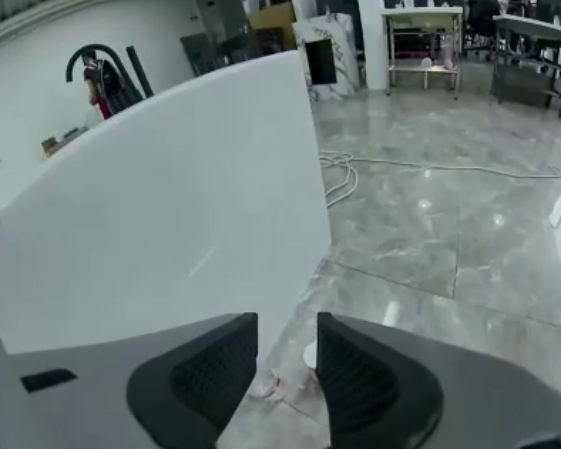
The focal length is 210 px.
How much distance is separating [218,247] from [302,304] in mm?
376

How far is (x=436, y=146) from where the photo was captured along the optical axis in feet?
3.128

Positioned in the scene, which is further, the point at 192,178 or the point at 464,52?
the point at 464,52

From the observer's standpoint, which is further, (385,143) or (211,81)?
(385,143)

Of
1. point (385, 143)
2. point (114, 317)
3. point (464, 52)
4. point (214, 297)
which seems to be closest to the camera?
point (114, 317)

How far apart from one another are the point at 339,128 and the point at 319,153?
0.369m

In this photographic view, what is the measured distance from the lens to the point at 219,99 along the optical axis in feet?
0.774

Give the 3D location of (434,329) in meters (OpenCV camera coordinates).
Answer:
(0.374, 0.265, 0.433)

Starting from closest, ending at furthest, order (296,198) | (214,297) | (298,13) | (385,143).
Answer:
(214,297) < (296,198) < (385,143) < (298,13)

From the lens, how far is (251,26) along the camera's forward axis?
2.088 metres

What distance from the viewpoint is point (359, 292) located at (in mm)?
563

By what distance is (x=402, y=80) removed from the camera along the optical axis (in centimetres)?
188.1

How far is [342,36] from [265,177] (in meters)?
2.028

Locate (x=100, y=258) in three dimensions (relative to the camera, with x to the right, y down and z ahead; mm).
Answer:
(-170, 35, 170)

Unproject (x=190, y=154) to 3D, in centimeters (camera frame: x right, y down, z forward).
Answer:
(-10.3, -7.8, 22.6)

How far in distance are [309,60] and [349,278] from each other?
206.5 cm

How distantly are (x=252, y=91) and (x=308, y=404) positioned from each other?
0.615 metres

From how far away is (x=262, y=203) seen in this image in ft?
1.192

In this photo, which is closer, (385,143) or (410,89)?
(385,143)

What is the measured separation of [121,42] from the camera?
91.55 inches

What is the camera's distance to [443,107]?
1296 mm

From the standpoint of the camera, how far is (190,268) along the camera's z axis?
267mm

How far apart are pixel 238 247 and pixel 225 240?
33 mm
